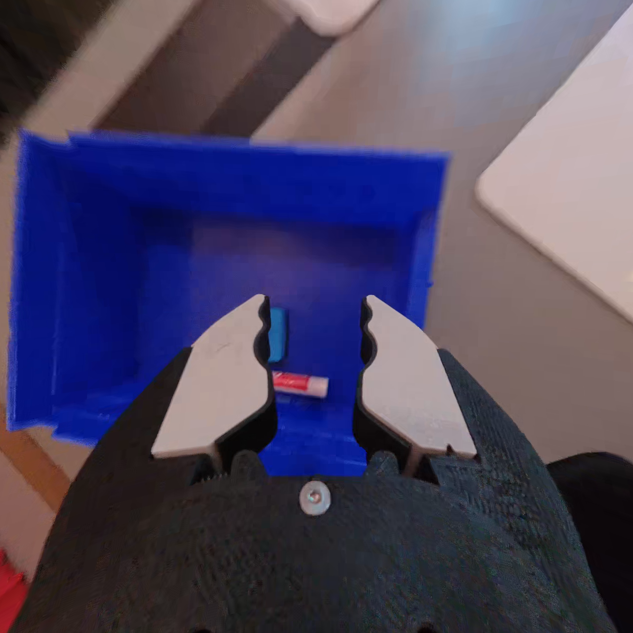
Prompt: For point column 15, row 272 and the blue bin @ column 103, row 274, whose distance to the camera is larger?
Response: My answer is the blue bin @ column 103, row 274.

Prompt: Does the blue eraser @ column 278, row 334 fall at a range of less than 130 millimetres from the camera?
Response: no

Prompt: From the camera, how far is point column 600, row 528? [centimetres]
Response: Roughly 23.1 centimetres from the viewpoint.

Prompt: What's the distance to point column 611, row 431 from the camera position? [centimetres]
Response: It's 24.3 centimetres away.

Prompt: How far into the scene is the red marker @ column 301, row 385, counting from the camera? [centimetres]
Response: The depth is 25.2 centimetres.

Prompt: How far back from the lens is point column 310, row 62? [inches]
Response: It's about 10.1 inches away.

